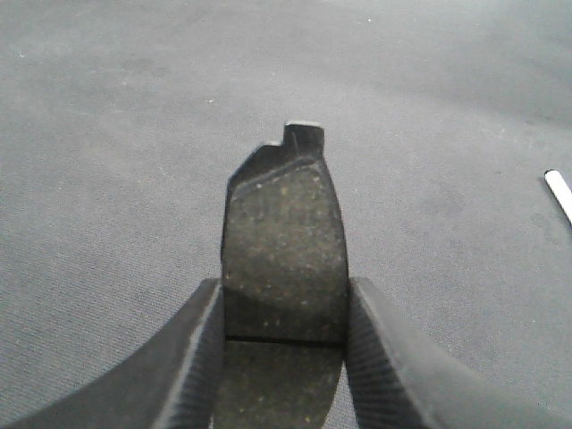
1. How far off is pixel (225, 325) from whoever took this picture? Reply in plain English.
The depth of pixel (225, 325) is 5 in.
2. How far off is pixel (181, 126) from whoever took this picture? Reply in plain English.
Pixel (181, 126) is at a depth of 21 in.
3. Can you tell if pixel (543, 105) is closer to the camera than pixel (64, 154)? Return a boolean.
false
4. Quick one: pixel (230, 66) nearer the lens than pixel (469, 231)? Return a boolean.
false
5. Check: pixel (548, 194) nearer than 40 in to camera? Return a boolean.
true
